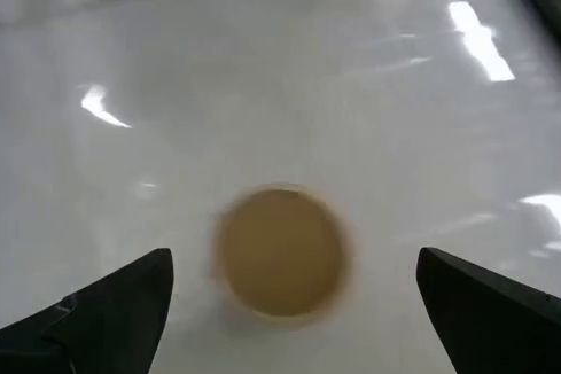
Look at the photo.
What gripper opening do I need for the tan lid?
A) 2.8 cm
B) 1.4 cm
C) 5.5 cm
C)
